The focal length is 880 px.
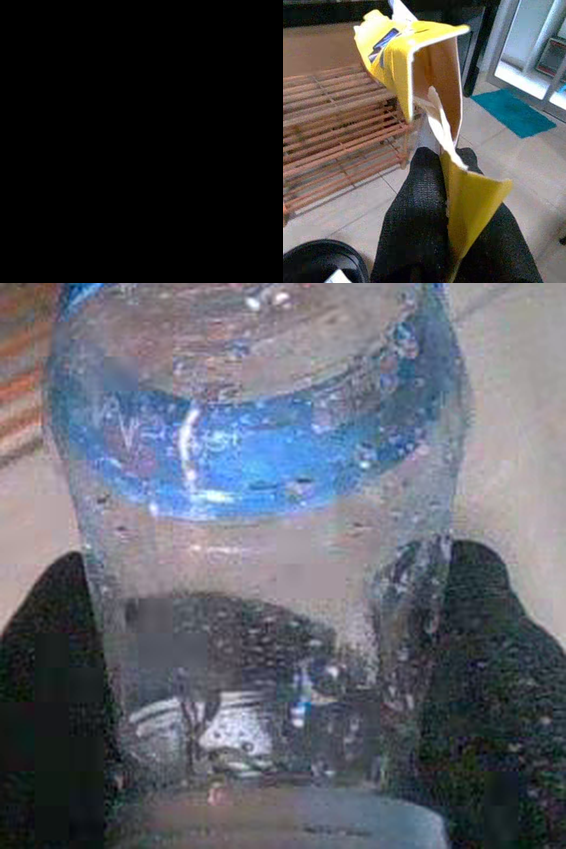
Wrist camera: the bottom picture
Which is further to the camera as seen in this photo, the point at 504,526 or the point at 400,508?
the point at 504,526

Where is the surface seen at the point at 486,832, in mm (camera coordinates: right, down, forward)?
(15, 20, 68)

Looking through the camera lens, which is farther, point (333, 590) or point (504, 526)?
point (504, 526)

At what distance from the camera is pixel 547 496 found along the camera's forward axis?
0.90m

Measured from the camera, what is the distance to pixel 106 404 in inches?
2.90

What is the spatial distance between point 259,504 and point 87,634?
1.9 cm

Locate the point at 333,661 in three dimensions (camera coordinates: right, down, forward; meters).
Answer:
(0.004, 0.008, 0.072)

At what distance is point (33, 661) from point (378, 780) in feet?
0.10

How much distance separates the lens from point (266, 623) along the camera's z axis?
2.83 inches

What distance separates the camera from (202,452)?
0.07 meters

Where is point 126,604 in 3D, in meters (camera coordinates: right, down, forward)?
(-0.014, 0.003, 0.074)

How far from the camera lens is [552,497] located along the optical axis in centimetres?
90.0

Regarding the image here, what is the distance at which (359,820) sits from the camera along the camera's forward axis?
66 mm

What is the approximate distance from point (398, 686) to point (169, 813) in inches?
0.84

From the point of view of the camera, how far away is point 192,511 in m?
0.07

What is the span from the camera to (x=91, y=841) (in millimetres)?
67

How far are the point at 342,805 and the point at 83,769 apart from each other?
0.066 feet

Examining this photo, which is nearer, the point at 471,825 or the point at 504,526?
the point at 471,825

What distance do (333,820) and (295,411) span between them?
3.2 centimetres

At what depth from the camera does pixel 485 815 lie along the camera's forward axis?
6.8 cm

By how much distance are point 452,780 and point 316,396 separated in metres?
0.03
